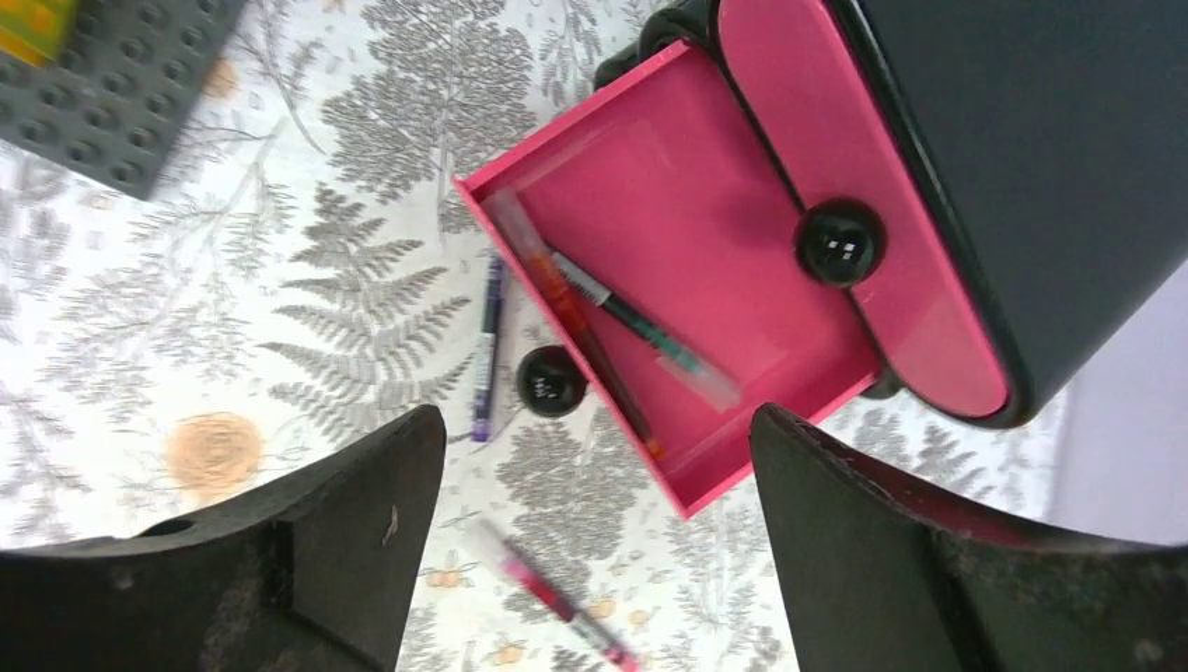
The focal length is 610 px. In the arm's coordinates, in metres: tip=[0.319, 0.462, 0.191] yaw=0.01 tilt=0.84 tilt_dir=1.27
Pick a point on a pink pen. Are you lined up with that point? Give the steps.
Pink pen: pixel (488, 545)
Going straight down, the gripper lands at: (490, 349)
Error right in the image ≈ -0.003 m
Error up in the image ≈ -0.110 m
Image right, in the arm's axes = (cos(yaw), sin(yaw)) = (cos(0.01), sin(0.01)) = (1.000, 0.010)
Image up, in the arm's axes = (-sin(yaw), cos(yaw)) = (-0.010, 1.000)
Move = error right * image right + error up * image up = -0.003 * (1.000, 0.010) + (-0.110) * (-0.010, 1.000) = (-0.002, -0.110) m
Target = tip + move = (0.319, 0.462) + (-0.002, -0.110) = (0.317, 0.352) m
Length of the move = sqrt((-0.002)^2 + (-0.110)^2) = 0.110 m
Lined up (within 0.02 m)? 0.110 >= 0.02, so no
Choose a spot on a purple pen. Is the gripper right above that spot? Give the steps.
Purple pen: pixel (484, 409)
Going straight down, the gripper lands at: (490, 349)
Error right in the image ≈ -0.004 m
Error up in the image ≈ -0.032 m
Image right, in the arm's axes = (cos(yaw), sin(yaw)) = (cos(0.01), sin(0.01)) = (1.000, 0.010)
Image up, in the arm's axes = (-sin(yaw), cos(yaw)) = (-0.010, 1.000)
Move = error right * image right + error up * image up = -0.004 * (1.000, 0.010) + (-0.032) * (-0.010, 1.000) = (-0.004, -0.032) m
Target = tip + move = (0.319, 0.462) + (-0.004, -0.032) = (0.315, 0.430) m
Length of the move = sqrt((-0.004)^2 + (-0.032)^2) = 0.032 m
Lined up (within 0.02 m)? 0.032 >= 0.02, so no
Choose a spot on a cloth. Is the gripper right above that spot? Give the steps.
Cloth: pixel (241, 315)
Going straight down, the gripper lands at: (490, 349)
Error right in the image ≈ -0.117 m
Error up in the image ≈ 0.019 m
Image right, in the arm's axes = (cos(yaw), sin(yaw)) = (cos(0.01), sin(0.01)) = (1.000, 0.010)
Image up, in the arm's axes = (-sin(yaw), cos(yaw)) = (-0.010, 1.000)
Move = error right * image right + error up * image up = -0.117 * (1.000, 0.010) + 0.019 * (-0.010, 1.000) = (-0.117, 0.018) m
Target = tip + move = (0.319, 0.462) + (-0.117, 0.018) = (0.202, 0.480) m
Length of the move = sqrt((-0.117)^2 + 0.018^2) = 0.118 m
Lined up (within 0.02 m)? 0.118 >= 0.02, so no
